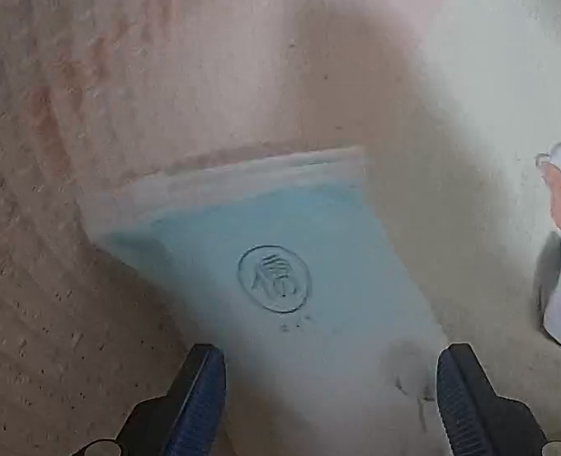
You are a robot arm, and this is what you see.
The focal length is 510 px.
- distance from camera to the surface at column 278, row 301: 5.3 inches
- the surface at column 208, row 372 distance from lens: 4.1 inches
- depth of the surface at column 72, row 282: 5.1 inches
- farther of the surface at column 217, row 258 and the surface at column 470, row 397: the surface at column 217, row 258
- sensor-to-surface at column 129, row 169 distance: 5.7 inches
